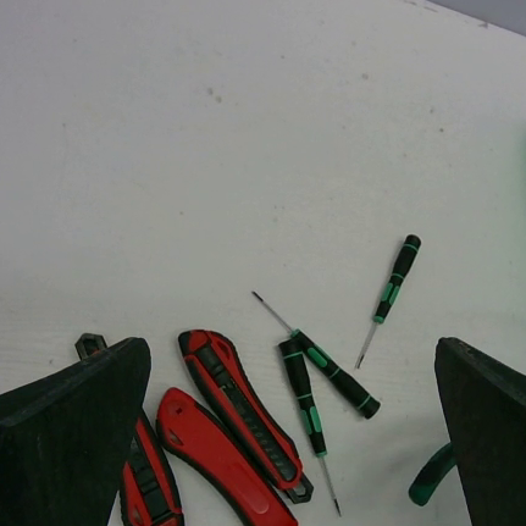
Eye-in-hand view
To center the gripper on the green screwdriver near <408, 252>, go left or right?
From what I can see, right.

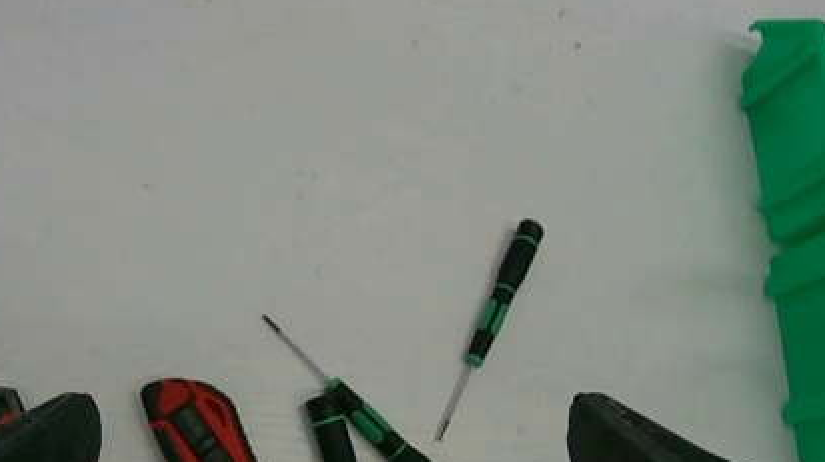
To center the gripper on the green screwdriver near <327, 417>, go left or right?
From what I can see, left.

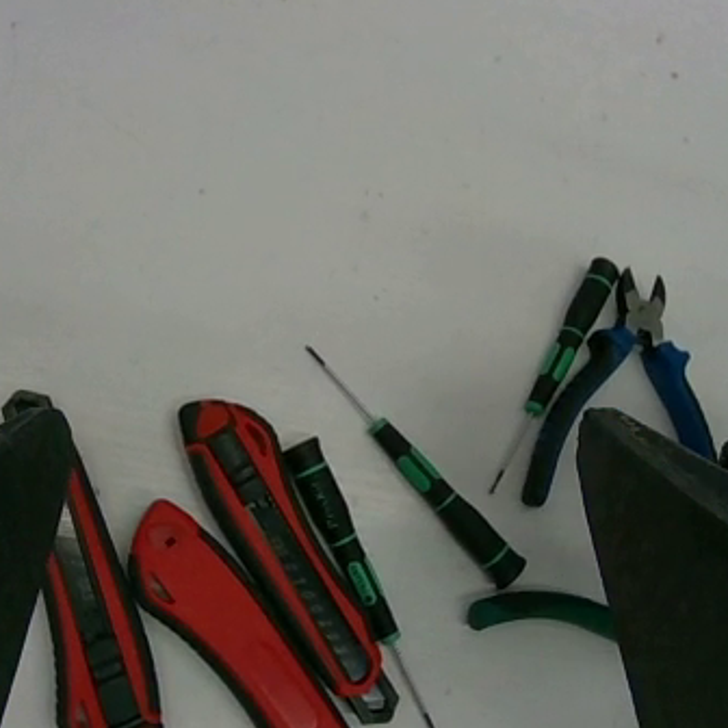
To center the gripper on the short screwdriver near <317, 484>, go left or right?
From what I can see, left.

